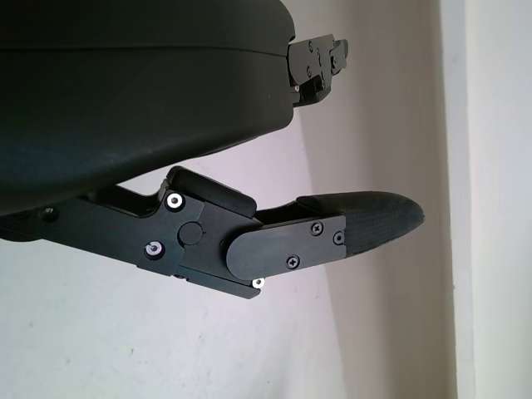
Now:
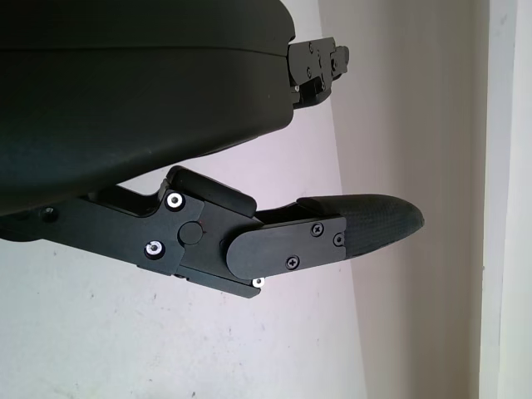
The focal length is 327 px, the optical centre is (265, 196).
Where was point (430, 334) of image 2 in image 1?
[413, 356]
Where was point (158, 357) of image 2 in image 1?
out of view
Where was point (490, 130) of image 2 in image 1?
[456, 160]
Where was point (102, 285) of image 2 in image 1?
[80, 348]
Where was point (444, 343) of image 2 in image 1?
[428, 364]
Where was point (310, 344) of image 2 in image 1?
[296, 378]
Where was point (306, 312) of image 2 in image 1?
[290, 345]
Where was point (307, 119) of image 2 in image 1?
[284, 154]
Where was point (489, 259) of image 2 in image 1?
[464, 282]
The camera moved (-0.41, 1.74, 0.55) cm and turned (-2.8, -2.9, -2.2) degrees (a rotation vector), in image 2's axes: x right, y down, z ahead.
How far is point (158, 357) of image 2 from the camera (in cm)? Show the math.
Same point in image 1: out of view, so can't triangulate
Estimated depth ≈ 16.6 cm
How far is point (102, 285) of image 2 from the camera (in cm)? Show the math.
Same point in image 1: (80, 348)
Lens distortion: small
With the camera's turn undone = (80, 348) rotated by (2.8, 2.9, 2.2) degrees = (100, 319)
Disparity in y = 319 - 285 = 34 px
Pixels from centre = 319 - 196 = 123 px
Depth = (focal length * move down - pixels from centre * move ahead) / disparity = (327 * 1.74 - 123 * 0.55) / 34 = (568.98 - 67.65) / 34 = 501.33 / 34 = 14.7 cm
